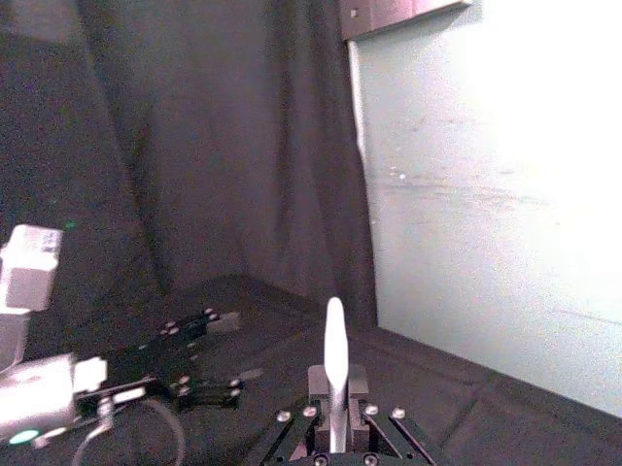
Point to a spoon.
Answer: (335, 362)
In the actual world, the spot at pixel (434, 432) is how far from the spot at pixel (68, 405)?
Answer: Approximately 33.3 centimetres.
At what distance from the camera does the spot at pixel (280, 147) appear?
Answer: Maybe 85.0 centimetres.
